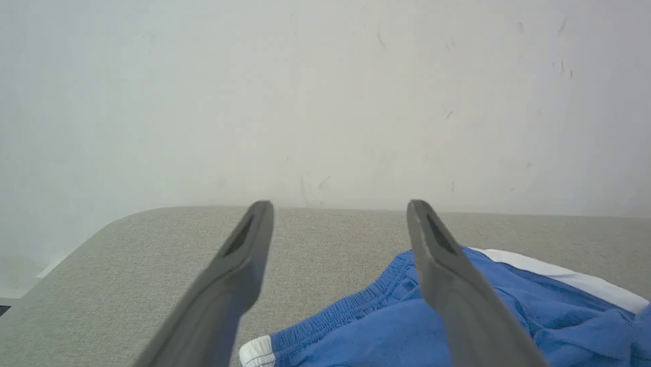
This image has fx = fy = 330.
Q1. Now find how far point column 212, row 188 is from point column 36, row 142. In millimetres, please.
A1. 316

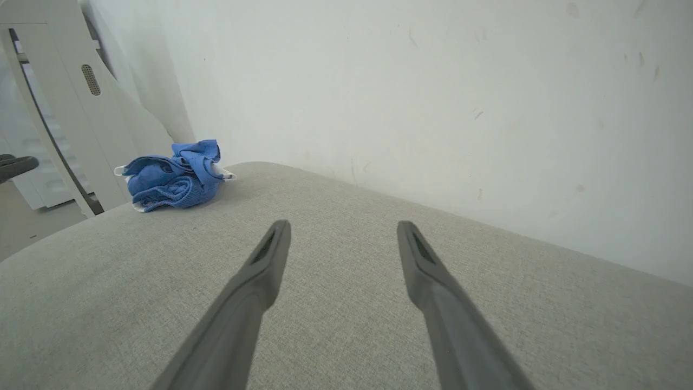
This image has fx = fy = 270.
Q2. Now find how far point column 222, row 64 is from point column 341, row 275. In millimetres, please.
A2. 762

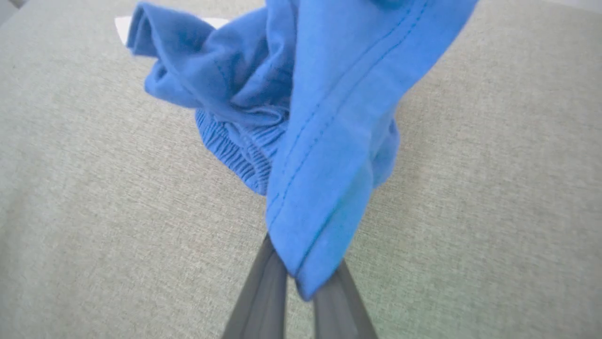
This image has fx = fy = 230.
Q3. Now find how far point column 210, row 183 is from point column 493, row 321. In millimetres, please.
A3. 173

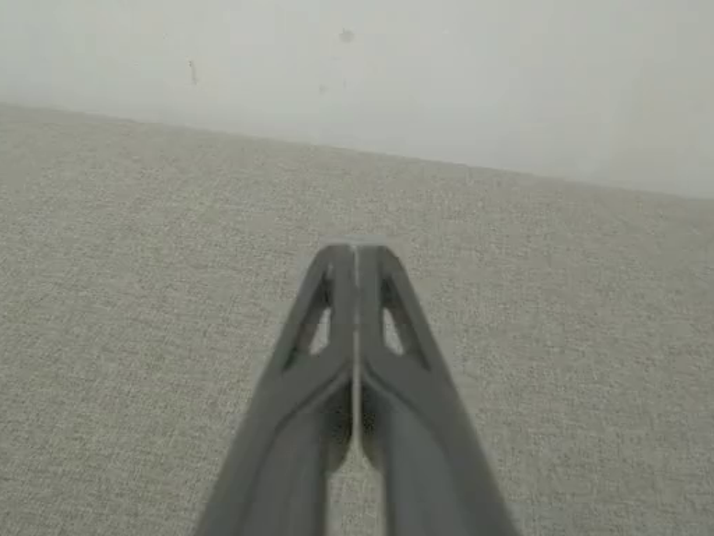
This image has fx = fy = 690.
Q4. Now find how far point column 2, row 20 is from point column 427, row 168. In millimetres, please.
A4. 386

